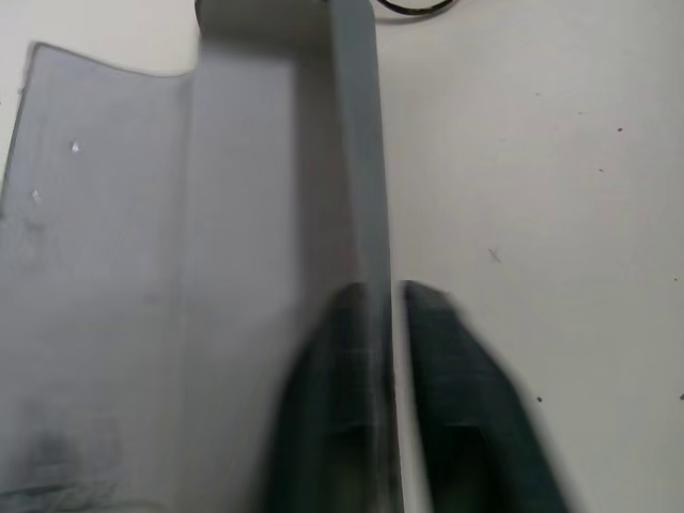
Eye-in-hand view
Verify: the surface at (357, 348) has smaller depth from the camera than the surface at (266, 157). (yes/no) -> Yes.
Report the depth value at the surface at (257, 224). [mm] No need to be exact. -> 113 mm.
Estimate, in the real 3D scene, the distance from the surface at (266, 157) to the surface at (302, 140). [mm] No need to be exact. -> 11 mm.
